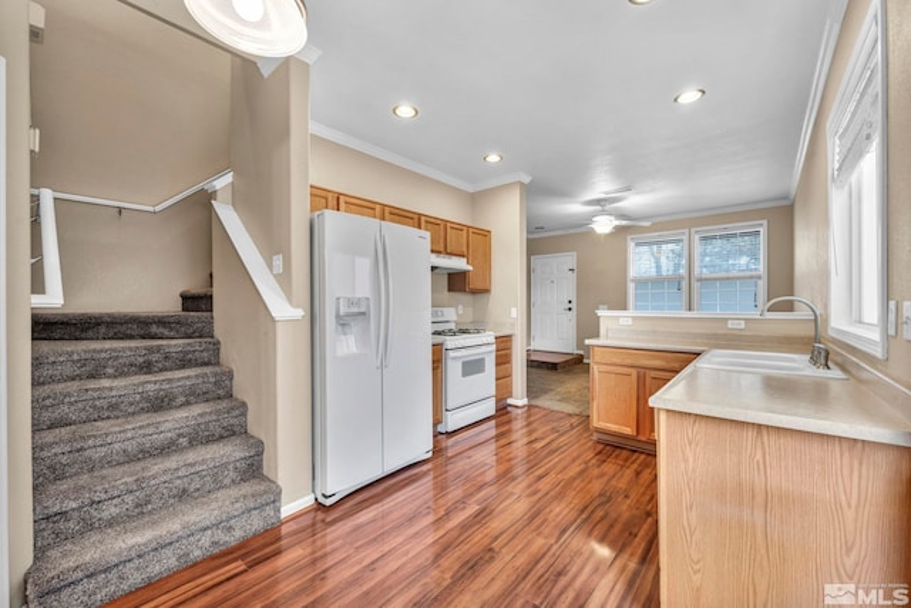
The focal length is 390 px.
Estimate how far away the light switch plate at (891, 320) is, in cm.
122.0
